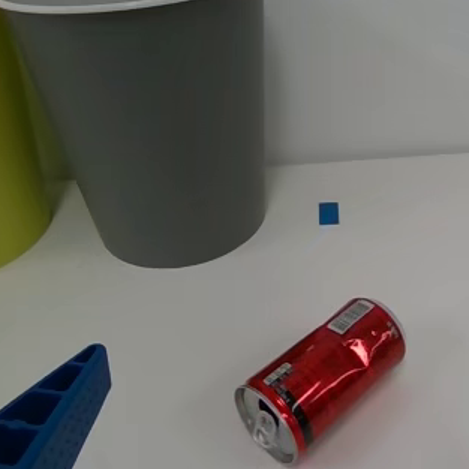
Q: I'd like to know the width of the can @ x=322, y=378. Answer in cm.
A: About 4.9 centimetres across.
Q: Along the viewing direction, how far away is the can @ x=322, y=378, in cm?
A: 33.9 centimetres, roughly.
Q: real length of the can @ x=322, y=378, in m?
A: Around 0.113 metres, longest side.
